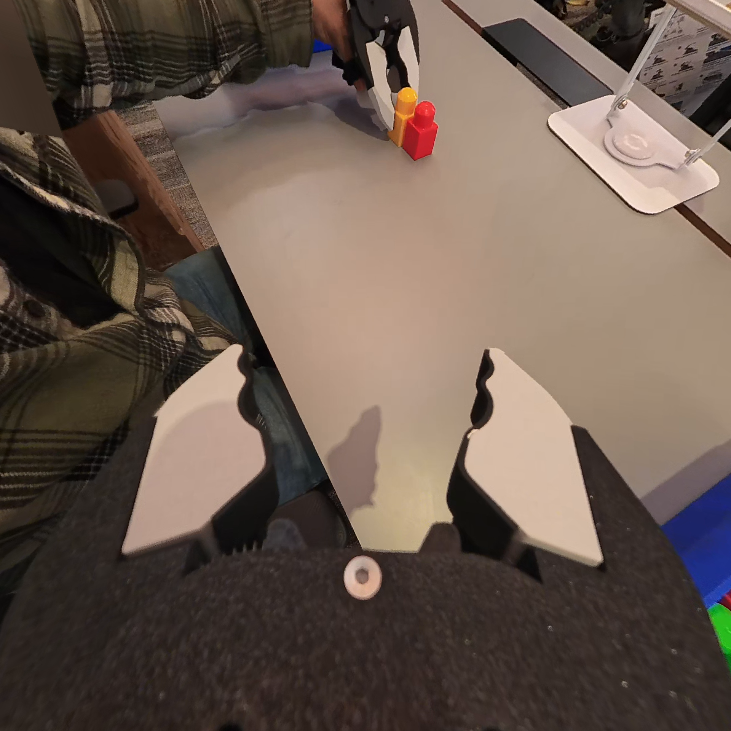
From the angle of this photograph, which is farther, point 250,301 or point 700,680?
point 250,301

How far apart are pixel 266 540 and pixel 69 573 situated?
283mm

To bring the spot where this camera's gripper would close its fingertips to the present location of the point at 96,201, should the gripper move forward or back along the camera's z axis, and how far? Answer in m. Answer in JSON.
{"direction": "forward", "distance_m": 0.153}

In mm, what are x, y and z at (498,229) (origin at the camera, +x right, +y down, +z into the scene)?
(176, -180, 405)

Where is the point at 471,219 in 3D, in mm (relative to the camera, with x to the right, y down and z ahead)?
(142, -195, 409)

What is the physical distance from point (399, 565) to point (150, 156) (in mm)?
2002

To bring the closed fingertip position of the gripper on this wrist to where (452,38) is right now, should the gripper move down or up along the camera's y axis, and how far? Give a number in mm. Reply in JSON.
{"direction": "up", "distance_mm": 587}

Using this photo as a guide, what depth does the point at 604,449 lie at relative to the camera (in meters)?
0.308

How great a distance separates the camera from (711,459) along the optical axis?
30.8 centimetres

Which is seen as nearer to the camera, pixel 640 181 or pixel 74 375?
pixel 74 375

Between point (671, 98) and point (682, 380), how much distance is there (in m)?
1.747

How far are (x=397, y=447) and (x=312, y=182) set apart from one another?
0.369 metres

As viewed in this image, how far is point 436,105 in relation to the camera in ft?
1.609

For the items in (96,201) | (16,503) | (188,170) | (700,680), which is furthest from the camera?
(188,170)

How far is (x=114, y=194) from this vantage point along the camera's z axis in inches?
18.72

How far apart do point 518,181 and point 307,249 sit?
0.319m

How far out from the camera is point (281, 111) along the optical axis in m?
0.470

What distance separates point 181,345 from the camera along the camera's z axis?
12.67 inches

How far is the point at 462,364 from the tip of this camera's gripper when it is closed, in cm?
21.9

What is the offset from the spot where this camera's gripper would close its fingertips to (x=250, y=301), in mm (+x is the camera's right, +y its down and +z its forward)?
(-132, -64, 208)

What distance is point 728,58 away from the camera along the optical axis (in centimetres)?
114.0

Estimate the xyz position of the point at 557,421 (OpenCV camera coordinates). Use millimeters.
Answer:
(54, 16, 86)

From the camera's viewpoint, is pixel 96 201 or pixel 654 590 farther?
pixel 96 201

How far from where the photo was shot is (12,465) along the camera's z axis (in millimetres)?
184

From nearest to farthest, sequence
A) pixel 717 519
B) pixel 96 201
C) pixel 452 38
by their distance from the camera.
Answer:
pixel 717 519 → pixel 96 201 → pixel 452 38

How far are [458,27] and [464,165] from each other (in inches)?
14.35

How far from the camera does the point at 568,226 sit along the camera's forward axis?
0.411 meters
